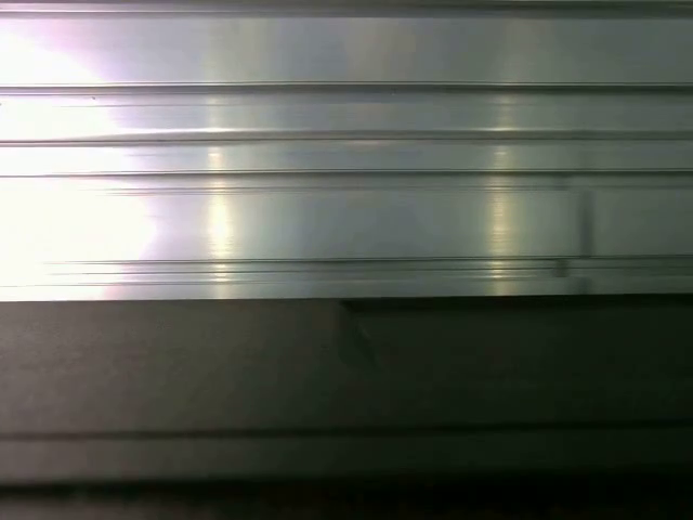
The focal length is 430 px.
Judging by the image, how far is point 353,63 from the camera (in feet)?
0.64

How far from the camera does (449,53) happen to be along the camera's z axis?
194 millimetres

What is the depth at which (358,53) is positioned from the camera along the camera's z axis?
0.19 meters

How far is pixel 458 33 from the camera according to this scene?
19.3 cm

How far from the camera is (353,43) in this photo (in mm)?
193

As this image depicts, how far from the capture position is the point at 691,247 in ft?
0.72
